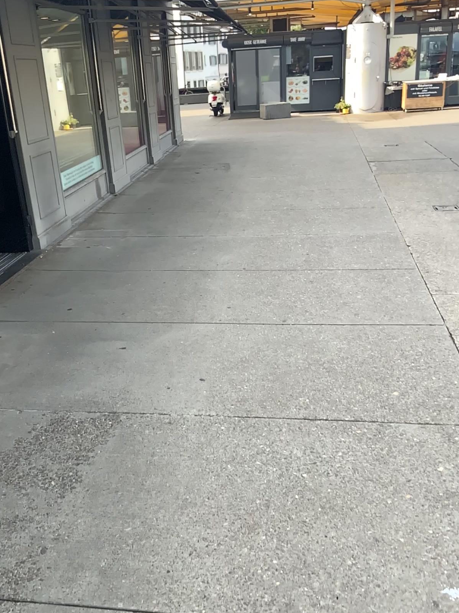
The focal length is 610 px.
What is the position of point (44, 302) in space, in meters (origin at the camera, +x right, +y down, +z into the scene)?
(-1.33, -0.03, 4.39)

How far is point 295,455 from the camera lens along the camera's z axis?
2501mm

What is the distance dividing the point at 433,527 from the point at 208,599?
0.80 metres

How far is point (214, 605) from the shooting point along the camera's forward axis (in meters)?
1.80

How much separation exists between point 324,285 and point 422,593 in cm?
281

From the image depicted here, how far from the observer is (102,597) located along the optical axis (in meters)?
1.84

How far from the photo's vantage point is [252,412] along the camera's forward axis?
112 inches

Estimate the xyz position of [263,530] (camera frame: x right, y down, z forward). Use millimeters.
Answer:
(118, 768, 2094)

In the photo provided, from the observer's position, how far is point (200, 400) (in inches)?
117

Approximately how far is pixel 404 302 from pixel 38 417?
2417mm

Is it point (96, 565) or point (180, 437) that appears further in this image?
point (180, 437)

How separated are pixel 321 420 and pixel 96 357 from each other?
1.40 meters

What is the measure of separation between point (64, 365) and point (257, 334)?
3.73 feet

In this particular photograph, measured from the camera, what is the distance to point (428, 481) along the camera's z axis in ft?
7.52

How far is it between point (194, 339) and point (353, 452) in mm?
1410

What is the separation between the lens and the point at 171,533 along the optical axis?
2100mm

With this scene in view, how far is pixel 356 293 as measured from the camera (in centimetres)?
423

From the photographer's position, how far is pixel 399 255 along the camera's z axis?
4953 millimetres

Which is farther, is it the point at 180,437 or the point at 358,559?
the point at 180,437

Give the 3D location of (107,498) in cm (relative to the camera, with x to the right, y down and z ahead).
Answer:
(-46, 72, 229)
